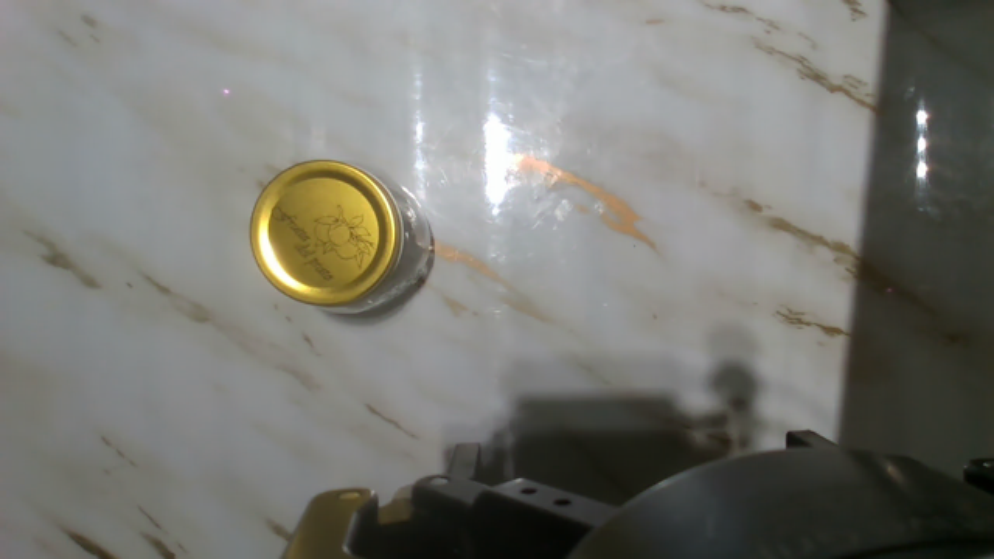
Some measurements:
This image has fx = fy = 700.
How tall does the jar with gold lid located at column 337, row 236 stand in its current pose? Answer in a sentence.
Its top is 0.091 m up.
